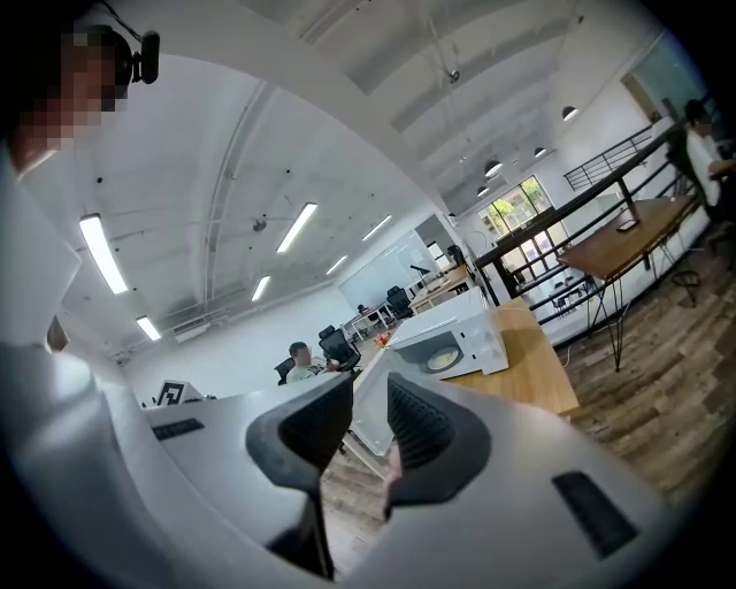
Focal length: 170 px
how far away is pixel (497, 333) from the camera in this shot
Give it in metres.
0.523
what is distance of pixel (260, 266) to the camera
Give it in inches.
169.4
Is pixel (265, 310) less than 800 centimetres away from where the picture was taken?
Yep
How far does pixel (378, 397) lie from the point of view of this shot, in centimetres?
57.4
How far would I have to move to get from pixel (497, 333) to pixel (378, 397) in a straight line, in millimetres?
482
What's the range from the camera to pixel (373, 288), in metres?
5.936
